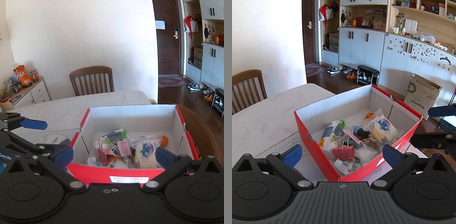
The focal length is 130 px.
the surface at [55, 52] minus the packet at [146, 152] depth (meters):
0.89
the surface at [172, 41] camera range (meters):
2.40
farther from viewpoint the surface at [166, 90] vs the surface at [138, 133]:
surface at [166, 90]
